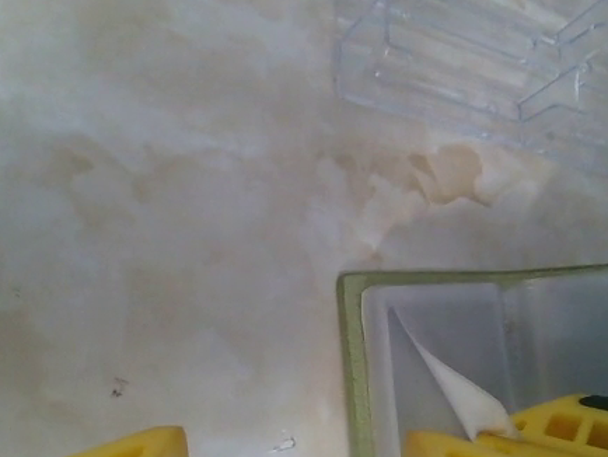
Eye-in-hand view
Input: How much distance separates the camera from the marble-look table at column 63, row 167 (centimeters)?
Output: Around 16 centimeters
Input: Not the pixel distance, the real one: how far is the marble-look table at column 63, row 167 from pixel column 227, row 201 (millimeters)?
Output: Around 51 millimeters
